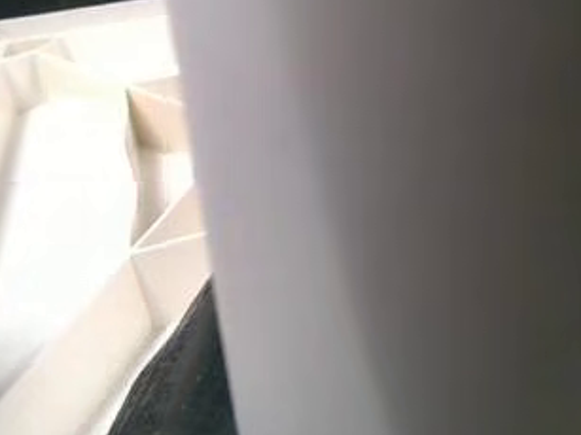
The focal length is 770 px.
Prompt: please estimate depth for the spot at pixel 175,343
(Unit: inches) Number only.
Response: 3.1

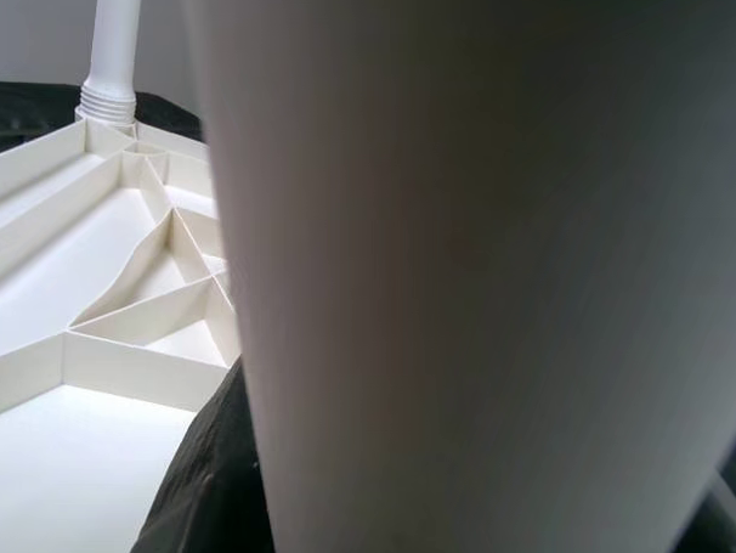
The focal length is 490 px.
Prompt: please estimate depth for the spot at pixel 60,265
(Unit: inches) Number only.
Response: 11.6

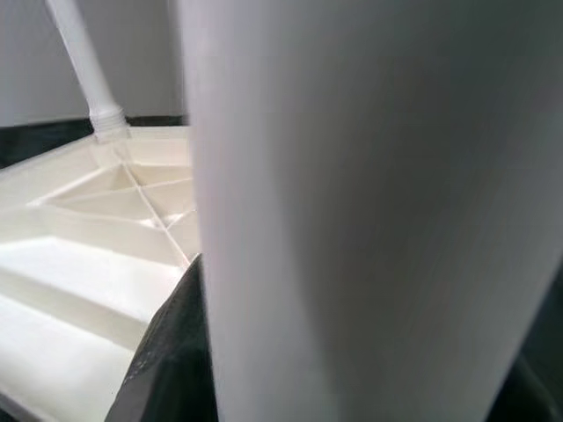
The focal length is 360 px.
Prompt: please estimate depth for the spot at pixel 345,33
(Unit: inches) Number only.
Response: 1.6

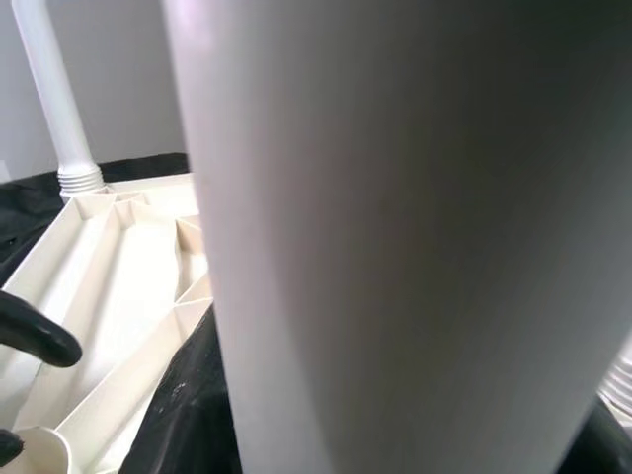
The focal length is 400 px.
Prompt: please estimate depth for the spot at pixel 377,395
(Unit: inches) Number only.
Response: 2.1

